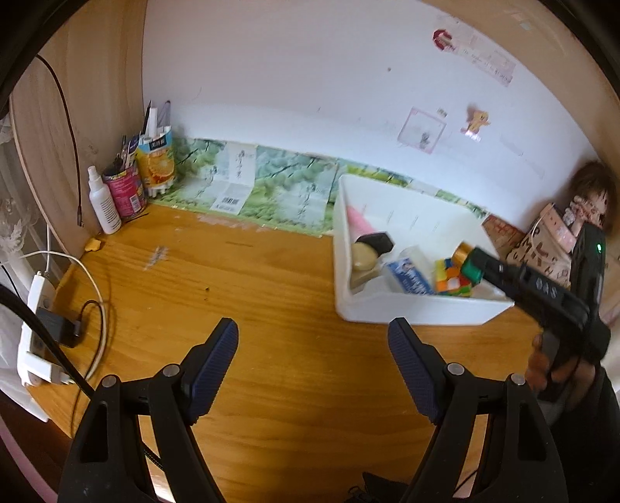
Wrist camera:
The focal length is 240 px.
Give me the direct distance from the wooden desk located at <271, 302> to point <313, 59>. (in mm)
378
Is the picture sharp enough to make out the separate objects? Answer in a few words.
Yes, mostly clear
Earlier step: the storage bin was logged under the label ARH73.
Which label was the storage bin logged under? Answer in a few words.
ARH73
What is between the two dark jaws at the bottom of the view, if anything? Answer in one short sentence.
The jaws are open and hold nothing.
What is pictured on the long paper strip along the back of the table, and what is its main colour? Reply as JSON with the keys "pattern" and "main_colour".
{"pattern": "leafy plants", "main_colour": "green"}
